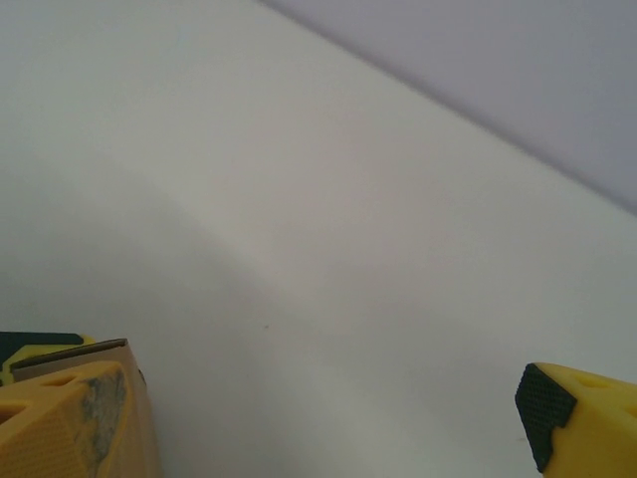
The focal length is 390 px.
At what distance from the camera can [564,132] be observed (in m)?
0.387

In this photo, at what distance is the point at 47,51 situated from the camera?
16.65 inches

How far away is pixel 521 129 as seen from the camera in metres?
0.414

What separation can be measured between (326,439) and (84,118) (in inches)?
14.38

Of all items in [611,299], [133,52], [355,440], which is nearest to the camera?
[355,440]

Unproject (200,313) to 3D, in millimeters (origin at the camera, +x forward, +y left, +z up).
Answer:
(287, 89, -55)

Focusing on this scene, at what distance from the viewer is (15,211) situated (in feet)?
1.031

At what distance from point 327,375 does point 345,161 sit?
0.206 m

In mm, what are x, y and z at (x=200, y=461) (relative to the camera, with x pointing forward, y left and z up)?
(237, 74, -137)

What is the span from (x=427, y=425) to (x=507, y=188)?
0.810ft

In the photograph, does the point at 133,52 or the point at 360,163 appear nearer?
the point at 360,163

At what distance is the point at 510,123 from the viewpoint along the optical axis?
0.417 metres

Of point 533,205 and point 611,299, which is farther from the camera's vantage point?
point 533,205

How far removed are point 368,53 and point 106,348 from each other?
1.387 ft

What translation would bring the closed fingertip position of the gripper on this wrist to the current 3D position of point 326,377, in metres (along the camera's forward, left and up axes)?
(0.179, -0.003, -0.062)

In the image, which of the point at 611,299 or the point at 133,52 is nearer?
the point at 611,299

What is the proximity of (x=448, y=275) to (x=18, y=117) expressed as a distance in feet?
1.397

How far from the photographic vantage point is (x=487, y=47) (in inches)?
14.98

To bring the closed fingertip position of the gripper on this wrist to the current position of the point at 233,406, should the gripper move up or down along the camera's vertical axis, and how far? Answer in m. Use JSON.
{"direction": "down", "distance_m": 0.076}

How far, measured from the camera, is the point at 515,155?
1.368 feet

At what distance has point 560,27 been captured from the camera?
0.331 m

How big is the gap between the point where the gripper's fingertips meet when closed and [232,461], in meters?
0.187

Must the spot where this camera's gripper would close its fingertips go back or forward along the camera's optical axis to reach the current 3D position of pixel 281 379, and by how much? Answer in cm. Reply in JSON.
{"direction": "forward", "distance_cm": 17.4}

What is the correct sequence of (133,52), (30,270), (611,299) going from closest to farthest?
(30,270), (611,299), (133,52)

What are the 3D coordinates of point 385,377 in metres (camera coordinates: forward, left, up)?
(0.276, -0.046, -0.099)

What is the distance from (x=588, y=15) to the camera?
1.031 feet

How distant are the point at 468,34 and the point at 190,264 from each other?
1.127 ft
